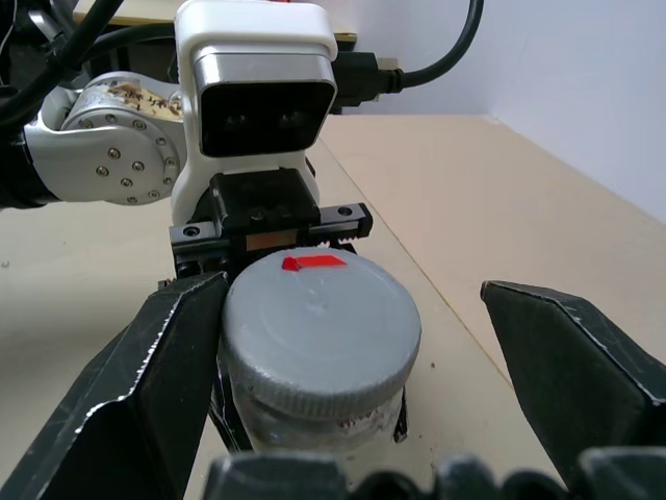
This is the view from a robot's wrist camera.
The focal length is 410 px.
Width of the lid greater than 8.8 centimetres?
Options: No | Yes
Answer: No
